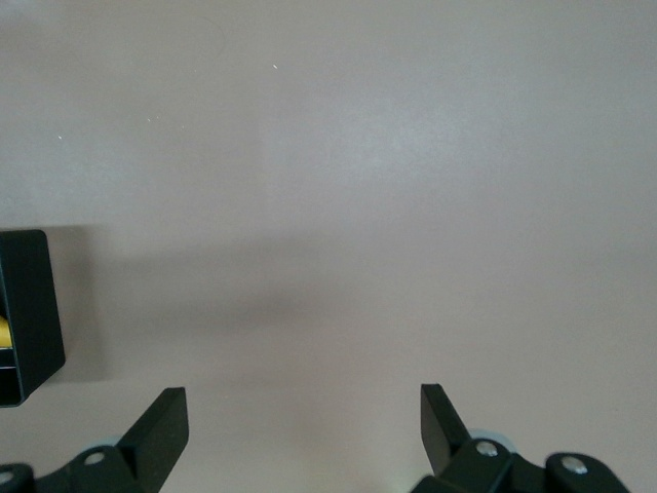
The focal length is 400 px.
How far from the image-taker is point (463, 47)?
561 millimetres

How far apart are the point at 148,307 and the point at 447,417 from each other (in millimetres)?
604

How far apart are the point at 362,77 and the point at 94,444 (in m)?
0.74

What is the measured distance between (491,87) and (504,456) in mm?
579

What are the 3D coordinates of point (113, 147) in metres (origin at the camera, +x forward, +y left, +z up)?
(0.589, 0.325, 0.151)

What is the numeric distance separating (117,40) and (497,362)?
0.75m

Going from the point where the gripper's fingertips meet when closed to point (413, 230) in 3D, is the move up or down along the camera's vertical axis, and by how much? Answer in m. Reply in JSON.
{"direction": "up", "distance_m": 0.086}

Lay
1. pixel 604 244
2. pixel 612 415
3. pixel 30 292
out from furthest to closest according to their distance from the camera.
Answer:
pixel 612 415
pixel 604 244
pixel 30 292

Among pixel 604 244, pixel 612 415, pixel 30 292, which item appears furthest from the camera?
pixel 612 415

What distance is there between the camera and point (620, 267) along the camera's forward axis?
0.61m

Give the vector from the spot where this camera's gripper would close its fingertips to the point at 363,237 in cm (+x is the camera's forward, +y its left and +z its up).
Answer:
(44.3, -6.1, 7.5)

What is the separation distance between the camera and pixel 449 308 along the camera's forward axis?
0.62 m

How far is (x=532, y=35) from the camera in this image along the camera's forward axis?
0.56 metres

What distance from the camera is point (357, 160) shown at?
23.16 inches

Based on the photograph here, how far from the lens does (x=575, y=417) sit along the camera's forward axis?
0.65m

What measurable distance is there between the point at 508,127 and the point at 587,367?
1.321 ft

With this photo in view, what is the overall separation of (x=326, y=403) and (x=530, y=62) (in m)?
0.60

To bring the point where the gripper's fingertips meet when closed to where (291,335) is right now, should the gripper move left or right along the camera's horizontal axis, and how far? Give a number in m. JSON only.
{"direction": "left", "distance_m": 0.053}

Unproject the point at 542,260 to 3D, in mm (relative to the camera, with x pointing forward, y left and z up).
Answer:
(608, -325, -19)

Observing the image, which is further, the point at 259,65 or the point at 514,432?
the point at 514,432

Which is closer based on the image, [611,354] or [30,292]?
[30,292]

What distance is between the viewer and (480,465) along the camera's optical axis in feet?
0.32

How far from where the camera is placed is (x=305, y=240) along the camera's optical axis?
23.95 inches

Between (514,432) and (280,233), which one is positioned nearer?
(280,233)

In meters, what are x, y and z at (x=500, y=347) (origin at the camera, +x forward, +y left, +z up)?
(0.631, -0.270, -0.159)

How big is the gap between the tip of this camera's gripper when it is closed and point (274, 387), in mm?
519

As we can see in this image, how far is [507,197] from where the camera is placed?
59.4 cm
